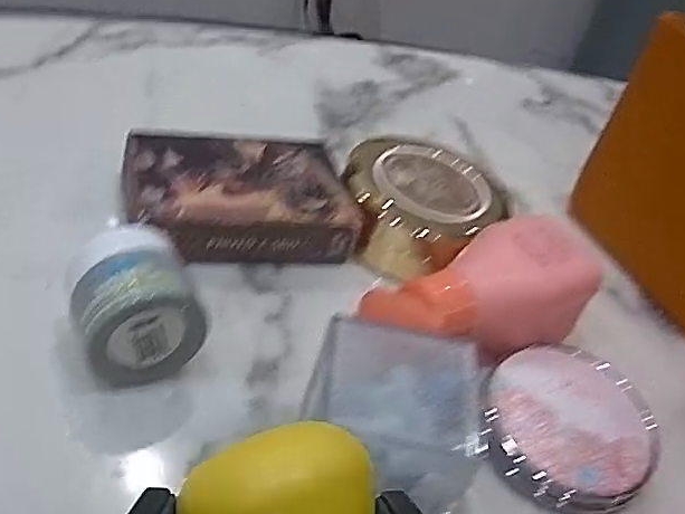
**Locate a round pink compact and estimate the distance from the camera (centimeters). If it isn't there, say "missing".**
x=572, y=445, 27.6 centimetres

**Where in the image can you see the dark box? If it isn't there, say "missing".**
x=243, y=199

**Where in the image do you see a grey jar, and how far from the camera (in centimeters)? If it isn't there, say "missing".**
x=136, y=316, 24.8 centimetres

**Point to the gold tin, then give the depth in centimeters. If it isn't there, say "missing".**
x=421, y=199, 33.5 centimetres

